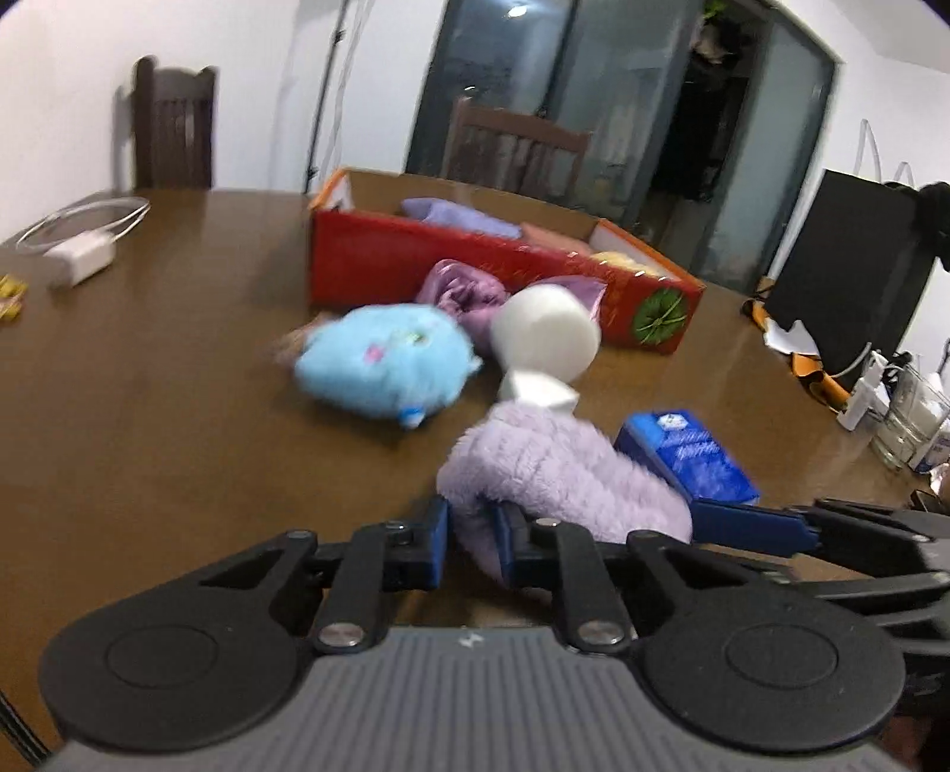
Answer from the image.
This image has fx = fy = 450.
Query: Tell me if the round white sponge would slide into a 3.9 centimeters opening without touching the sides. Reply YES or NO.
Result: NO
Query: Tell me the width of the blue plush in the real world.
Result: Roughly 8.1 centimeters
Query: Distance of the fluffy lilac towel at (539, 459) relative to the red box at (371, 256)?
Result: Roughly 19.7 centimeters
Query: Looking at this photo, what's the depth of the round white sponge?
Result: Roughly 24.2 centimeters
